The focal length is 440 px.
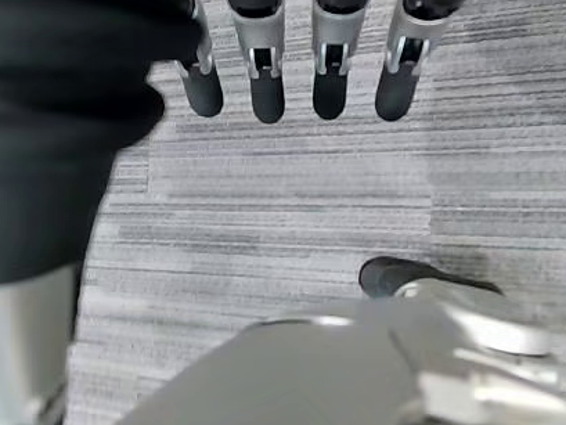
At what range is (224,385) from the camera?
92mm

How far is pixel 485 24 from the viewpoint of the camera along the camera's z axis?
1.656 feet

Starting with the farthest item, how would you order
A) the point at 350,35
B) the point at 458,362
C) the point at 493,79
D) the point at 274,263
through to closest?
the point at 274,263
the point at 493,79
the point at 350,35
the point at 458,362

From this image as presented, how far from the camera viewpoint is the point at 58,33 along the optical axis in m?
0.048

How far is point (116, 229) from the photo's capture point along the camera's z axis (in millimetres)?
662

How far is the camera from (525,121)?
1.639 feet

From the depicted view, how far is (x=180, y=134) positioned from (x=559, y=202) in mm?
486

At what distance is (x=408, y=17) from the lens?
4.84 inches

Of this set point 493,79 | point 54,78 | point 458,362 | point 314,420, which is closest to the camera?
point 54,78

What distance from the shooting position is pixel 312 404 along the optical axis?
9.0 cm

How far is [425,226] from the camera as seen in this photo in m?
0.534

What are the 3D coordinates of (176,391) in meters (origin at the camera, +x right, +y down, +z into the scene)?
(-0.022, 0.036, 0.090)

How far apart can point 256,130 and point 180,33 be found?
534mm

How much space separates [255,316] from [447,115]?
0.357m

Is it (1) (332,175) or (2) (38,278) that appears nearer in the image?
(2) (38,278)

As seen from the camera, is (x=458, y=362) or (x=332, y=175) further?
(x=332, y=175)

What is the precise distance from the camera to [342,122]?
1.822ft

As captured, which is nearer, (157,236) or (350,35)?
(350,35)

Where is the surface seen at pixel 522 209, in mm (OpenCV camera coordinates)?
(273, -4, 505)

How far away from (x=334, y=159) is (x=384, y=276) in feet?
0.526

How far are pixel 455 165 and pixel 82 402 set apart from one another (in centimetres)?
64.2

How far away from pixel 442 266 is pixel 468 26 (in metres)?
0.285

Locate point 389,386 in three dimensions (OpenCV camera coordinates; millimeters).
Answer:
(24, 39, 102)
